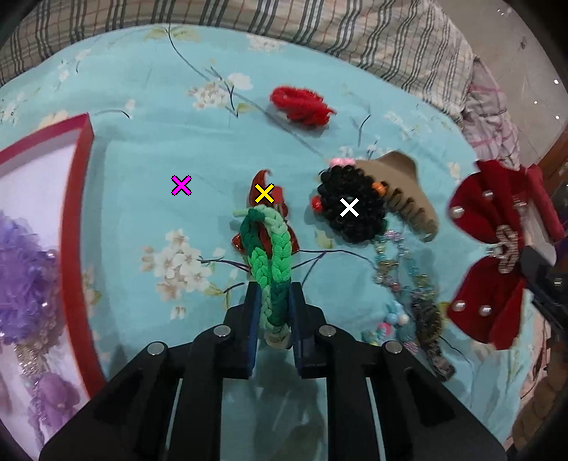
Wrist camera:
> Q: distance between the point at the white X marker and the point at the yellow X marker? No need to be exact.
0.07 m
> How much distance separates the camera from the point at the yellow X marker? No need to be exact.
0.15 m
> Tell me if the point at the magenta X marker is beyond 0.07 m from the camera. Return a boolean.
True
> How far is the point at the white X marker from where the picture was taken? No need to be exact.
0.16 m
